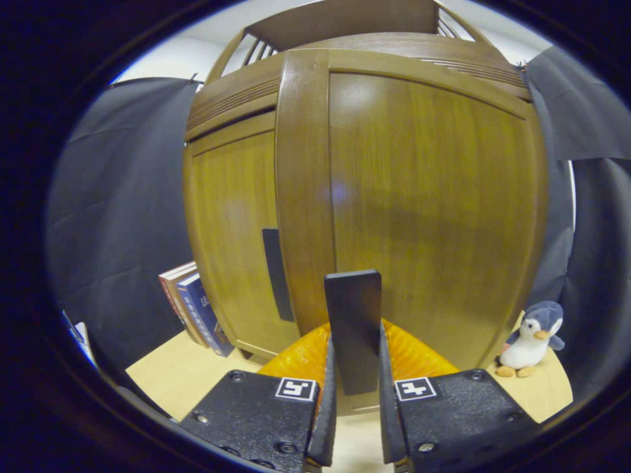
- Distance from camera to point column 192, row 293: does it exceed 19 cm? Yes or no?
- Yes.
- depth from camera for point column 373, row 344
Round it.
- Roughly 11 cm.
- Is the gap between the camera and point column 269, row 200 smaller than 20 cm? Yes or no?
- No.
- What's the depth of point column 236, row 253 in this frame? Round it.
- Roughly 32 cm.
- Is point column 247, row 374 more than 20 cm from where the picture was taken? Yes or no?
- No.
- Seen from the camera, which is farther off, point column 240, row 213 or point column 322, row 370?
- Point column 240, row 213.
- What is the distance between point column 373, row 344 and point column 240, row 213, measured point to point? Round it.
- Roughly 26 cm.
